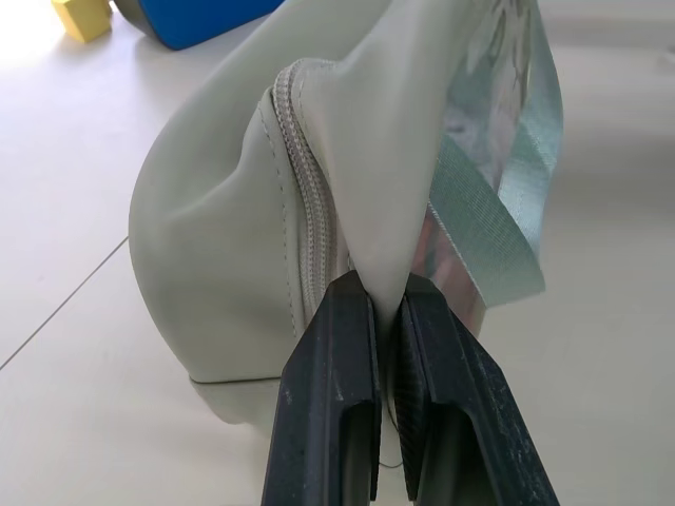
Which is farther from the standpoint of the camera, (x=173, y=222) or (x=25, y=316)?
(x=25, y=316)

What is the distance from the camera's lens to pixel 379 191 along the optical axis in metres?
0.079

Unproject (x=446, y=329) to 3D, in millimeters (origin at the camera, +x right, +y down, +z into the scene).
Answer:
(18, 12, 70)

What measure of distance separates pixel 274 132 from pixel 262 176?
0.010 meters

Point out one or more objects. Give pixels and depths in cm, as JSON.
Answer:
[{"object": "zipper", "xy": [311, 210], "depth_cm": 9.6}]

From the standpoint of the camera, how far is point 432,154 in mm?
80

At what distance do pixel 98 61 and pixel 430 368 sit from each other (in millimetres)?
585

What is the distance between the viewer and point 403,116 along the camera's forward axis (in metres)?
0.080

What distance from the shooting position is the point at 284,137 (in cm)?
9.4

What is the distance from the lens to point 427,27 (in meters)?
0.087

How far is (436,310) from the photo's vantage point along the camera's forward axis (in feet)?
0.241

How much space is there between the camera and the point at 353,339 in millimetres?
68

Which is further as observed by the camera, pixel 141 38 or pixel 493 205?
pixel 141 38

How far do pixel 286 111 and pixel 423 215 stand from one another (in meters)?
0.040

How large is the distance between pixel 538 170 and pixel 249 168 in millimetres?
162

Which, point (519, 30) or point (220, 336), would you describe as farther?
point (519, 30)

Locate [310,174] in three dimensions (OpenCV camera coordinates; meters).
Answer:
(-0.006, -0.018, 0.093)

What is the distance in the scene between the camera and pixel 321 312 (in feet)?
0.247
